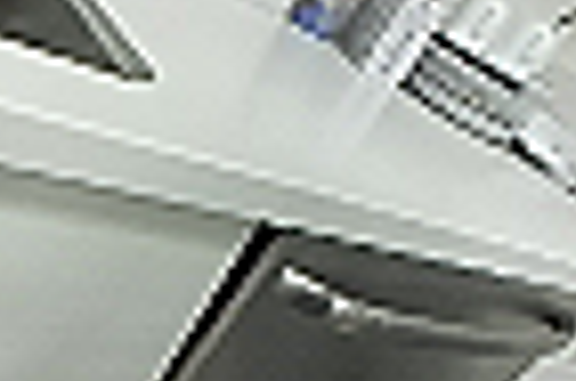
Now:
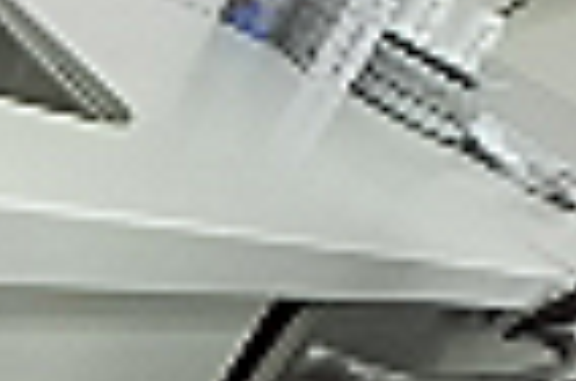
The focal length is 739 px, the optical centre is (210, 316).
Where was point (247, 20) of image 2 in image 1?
[311, 20]
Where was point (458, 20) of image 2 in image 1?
[511, 28]
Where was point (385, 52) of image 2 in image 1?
[433, 54]
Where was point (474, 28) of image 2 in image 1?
[525, 37]
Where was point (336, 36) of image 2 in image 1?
[385, 38]
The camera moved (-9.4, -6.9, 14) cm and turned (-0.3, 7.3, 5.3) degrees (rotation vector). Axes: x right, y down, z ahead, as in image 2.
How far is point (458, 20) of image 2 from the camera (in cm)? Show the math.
Match in image 1: (511, 28)
Lens distortion: small
With the camera's turn undone = (511, 28) rotated by (0.3, -7.3, -5.3) degrees = (380, 14)
Disparity in x = 380 - 458 = -78 px
Pixels from centre = 380 - 210 = 170 px
Depth = (focal length × move right - pixels from centre × move ahead) / disparity = (739 × (-9.4) - 170 × 14) / (-78) = (-6946.6 - 2380) / (-78) = -9326.6 / (-78) = 119.6 cm
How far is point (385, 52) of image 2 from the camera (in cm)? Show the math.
Match in image 1: (433, 54)
Lens distortion: small
With the camera's turn undone = (433, 54) rotated by (0.3, -7.3, -5.3) degrees = (310, 42)
Disparity in x = 310 - 385 = -75 px
Pixels from centre = 310 - 210 = 100 px
Depth = (focal length × move right - pixels from centre × move ahead) / disparity = (739 × (-9.4) - 100 × 14) / (-75) = (-6946.6 - 1400) / (-75) = -8346.6 / (-75) = 111.3 cm
